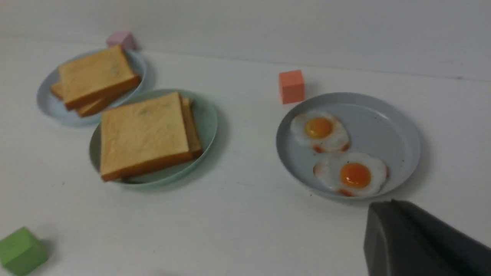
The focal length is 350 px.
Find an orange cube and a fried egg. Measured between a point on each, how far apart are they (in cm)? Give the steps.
Orange cube: at (292, 85), depth ≈ 52.7 cm
Fried egg: at (350, 173), depth ≈ 44.3 cm
Gap in the image plane ≈ 14.1 cm
Depth gap = 52.7 - 44.3 = 8.4 cm
Distance = √(gap in the image plane² + depth gap²) = √(14.1² + 8.4²) = 16.4 cm
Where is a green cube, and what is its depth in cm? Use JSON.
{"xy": [23, 251], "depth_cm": 39.1}
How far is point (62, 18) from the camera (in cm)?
70.7
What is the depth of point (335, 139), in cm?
48.4
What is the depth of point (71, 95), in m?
0.560
